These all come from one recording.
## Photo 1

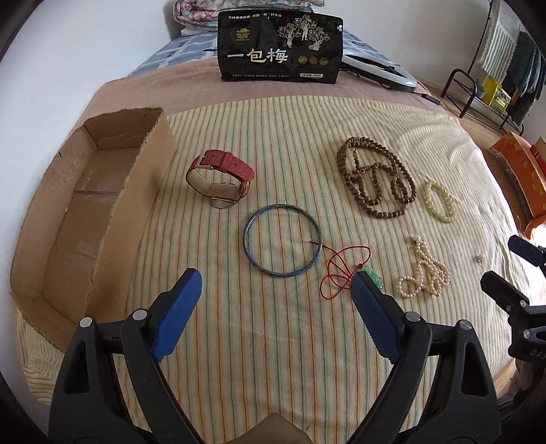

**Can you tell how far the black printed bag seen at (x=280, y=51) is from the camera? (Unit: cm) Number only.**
30.4

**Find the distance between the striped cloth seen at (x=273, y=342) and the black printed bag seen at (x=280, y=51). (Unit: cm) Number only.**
43.5

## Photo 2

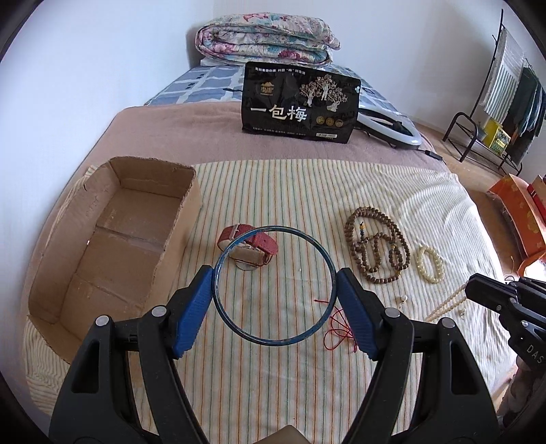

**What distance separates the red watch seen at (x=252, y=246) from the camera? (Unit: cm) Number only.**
20.0

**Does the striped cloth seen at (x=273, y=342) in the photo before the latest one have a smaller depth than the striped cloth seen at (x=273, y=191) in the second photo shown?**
Yes

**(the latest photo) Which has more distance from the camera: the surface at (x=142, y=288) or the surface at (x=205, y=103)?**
surface at (x=205, y=103)

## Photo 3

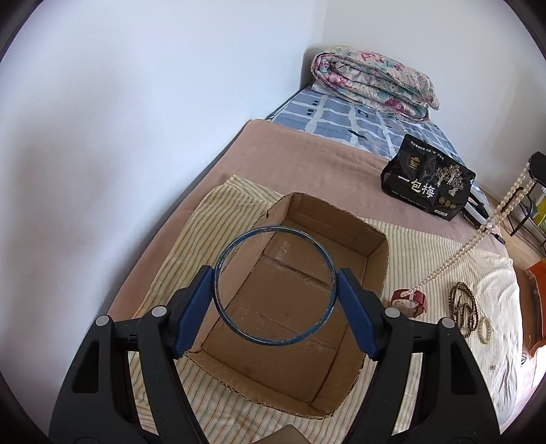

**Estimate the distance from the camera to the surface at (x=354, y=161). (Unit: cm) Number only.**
51.5

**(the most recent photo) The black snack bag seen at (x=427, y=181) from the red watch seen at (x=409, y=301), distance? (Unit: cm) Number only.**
30.6

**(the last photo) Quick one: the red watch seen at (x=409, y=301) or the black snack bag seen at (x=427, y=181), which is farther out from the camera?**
black snack bag

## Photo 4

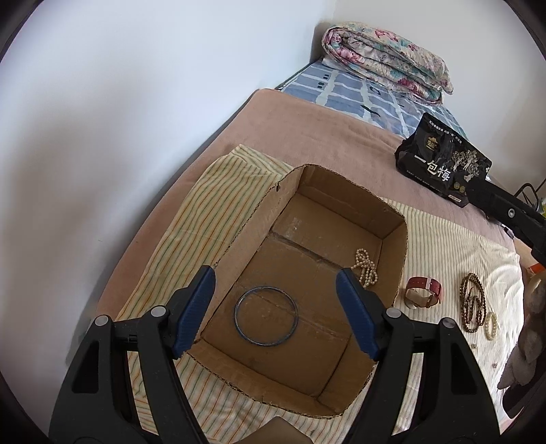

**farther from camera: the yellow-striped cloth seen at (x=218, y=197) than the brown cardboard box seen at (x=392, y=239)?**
Yes

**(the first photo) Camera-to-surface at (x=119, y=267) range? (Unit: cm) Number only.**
13.9

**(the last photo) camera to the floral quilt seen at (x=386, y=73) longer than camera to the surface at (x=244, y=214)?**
Yes

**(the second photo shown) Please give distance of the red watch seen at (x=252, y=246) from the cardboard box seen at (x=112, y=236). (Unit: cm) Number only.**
20.3

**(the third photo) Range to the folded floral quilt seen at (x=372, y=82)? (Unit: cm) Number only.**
86.0

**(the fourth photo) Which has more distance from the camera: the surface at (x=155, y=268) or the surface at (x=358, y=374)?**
surface at (x=155, y=268)

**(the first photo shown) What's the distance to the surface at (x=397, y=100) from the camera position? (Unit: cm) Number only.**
35.2

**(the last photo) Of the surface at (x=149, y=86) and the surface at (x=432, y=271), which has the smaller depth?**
surface at (x=149, y=86)

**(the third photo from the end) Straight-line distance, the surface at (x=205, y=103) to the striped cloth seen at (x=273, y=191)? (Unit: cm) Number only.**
37.2

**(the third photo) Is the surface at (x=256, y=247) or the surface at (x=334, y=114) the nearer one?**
surface at (x=256, y=247)

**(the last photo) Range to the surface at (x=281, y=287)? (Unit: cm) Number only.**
23.8

